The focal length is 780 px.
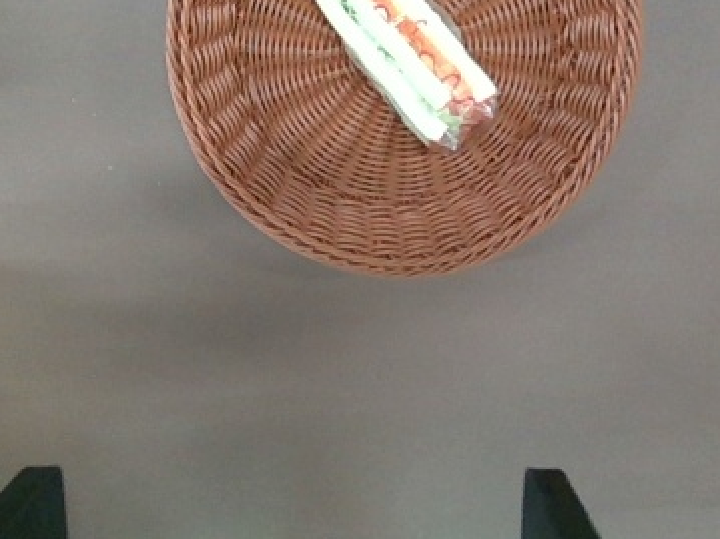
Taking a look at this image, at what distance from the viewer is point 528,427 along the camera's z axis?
632 millimetres

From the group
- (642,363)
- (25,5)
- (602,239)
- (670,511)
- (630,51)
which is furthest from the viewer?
(670,511)

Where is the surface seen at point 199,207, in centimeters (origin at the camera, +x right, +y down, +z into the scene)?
(-11.6, -4.6, 56.4)

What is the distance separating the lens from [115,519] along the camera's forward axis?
2.167 ft

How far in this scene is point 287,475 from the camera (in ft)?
2.119

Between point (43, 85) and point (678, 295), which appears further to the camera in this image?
point (678, 295)

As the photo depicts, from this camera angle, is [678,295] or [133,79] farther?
[678,295]

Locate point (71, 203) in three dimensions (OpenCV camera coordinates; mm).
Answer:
(-210, -48, 562)

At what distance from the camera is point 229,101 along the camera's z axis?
51.4cm

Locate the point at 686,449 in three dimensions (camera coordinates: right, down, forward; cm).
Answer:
(26.6, 14.6, 63.9)

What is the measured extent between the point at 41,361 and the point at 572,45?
1.499ft

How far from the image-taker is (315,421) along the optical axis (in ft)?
2.061

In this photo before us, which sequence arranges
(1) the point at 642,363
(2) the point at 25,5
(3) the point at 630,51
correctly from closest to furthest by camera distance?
(3) the point at 630,51 → (2) the point at 25,5 → (1) the point at 642,363

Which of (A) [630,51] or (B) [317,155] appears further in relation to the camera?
(B) [317,155]

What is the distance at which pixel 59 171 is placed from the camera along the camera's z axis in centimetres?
55.3

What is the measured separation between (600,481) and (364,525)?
7.87 inches

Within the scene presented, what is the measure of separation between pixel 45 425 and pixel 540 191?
0.427m

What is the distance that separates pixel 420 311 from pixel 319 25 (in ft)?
0.737

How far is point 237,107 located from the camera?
520 mm

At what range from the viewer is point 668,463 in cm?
64.4

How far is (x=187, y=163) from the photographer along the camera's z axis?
0.552 m

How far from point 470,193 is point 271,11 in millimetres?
184

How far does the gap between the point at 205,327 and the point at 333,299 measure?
101 millimetres
